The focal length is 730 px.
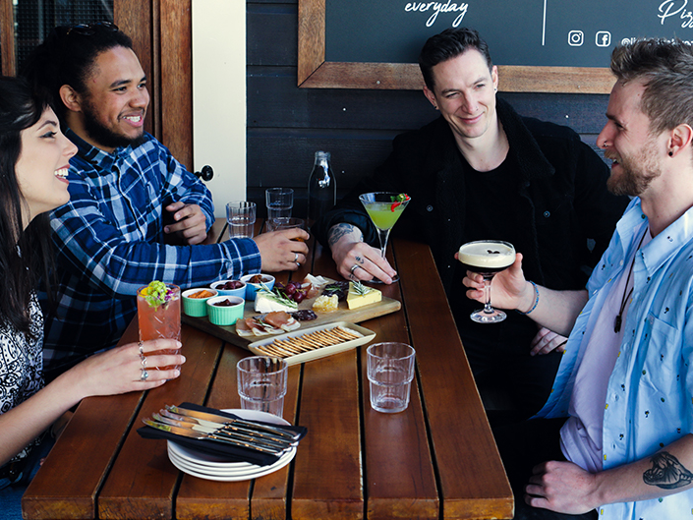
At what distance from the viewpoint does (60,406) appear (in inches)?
55.1

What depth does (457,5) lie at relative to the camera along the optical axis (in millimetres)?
2854

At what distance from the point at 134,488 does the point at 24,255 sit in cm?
79

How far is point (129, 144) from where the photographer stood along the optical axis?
234 cm

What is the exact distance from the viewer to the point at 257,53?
9.52 feet

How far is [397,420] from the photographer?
134 cm

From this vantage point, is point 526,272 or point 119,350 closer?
point 119,350

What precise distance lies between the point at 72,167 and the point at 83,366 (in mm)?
886

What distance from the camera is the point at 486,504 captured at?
111 centimetres

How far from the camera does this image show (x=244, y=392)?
53.5 inches

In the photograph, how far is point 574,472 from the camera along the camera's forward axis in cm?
157

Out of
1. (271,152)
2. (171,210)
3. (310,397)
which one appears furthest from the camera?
(271,152)

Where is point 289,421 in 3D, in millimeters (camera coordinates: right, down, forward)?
(-105, 295, 1327)

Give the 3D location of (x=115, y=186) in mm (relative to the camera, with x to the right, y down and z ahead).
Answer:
(-745, -238, 2306)

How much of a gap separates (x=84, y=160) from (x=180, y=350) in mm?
900

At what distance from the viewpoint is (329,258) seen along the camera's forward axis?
7.90 feet

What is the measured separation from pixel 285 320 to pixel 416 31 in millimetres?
1612

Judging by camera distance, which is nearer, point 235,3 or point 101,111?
point 101,111

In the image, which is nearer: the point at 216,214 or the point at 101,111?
the point at 101,111

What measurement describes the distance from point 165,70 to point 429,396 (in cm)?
200

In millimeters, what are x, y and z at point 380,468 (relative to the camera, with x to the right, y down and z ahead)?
(55, 336, 1175)

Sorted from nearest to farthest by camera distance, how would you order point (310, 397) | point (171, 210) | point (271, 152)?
point (310, 397) → point (171, 210) → point (271, 152)

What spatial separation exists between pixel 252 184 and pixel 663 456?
2036 mm
